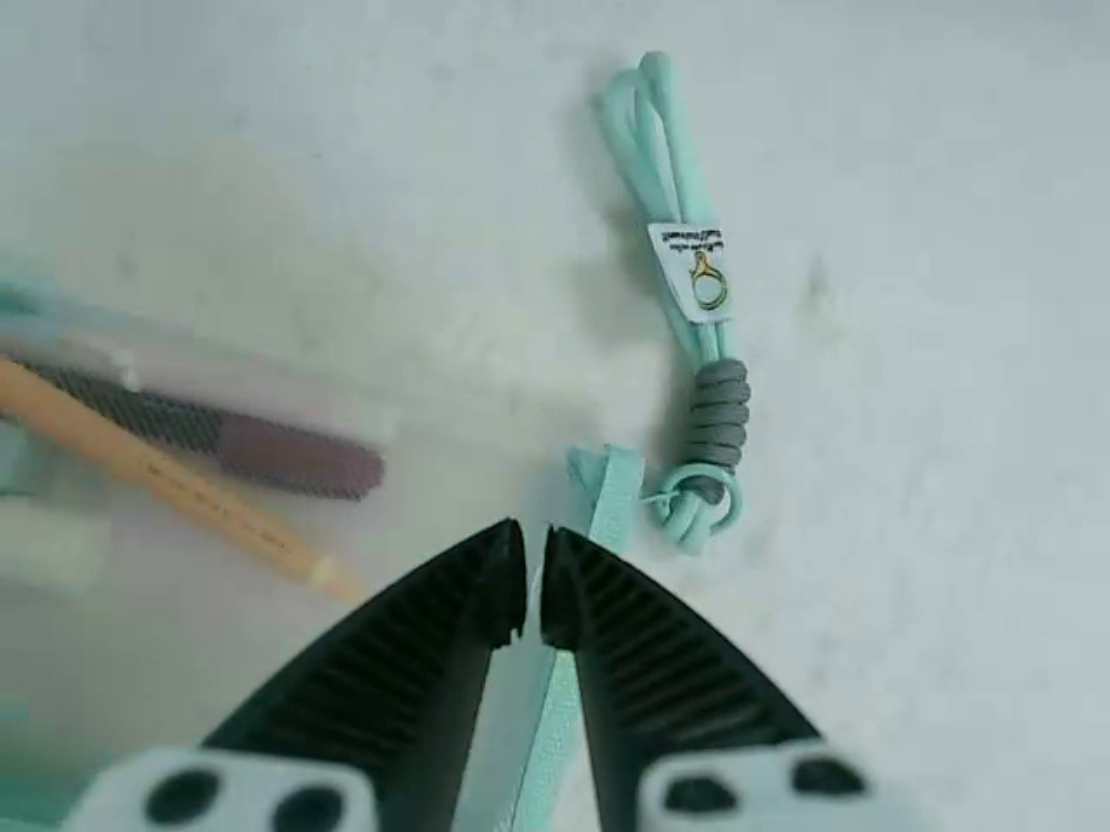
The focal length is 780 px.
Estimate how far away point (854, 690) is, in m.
0.224
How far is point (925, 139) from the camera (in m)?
0.250
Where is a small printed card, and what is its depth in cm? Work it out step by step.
Pixel: (687, 250)
Edges: (684, 223), (697, 323)
Size in pixels = √((697 - 684)² + (323 - 223)²) = 101 px
Physical size ≈ 3.0 cm
Distance from the camera = focal length × physical size / size in pixels = 780 × 3.0 / 101 = 23.2 cm
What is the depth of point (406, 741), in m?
0.085
